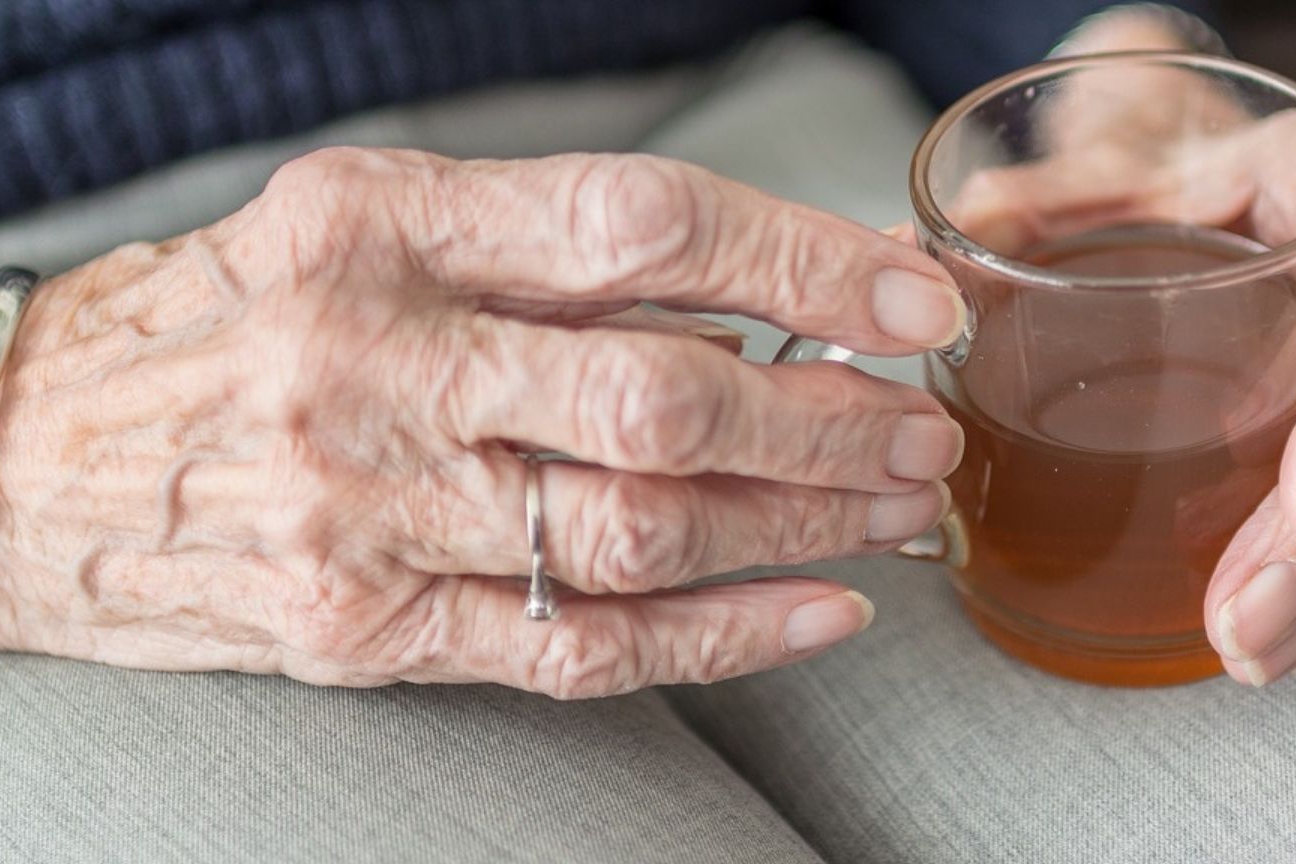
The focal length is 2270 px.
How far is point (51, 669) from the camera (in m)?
0.41
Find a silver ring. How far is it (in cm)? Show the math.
Pixel: (537, 544)
Opposite edges: (531, 454), (540, 619)
Size in pixels = √((540 − 531)² + (619 − 454)²) = 165 px
Real size ≈ 2.7 cm
Depth = focal length × real size / size in pixels = 2270 × 2.7 / 165 = 37.1 cm
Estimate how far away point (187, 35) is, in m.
0.47
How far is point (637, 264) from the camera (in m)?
0.34
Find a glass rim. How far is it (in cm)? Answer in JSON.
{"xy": [1141, 283], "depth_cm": 34.8}
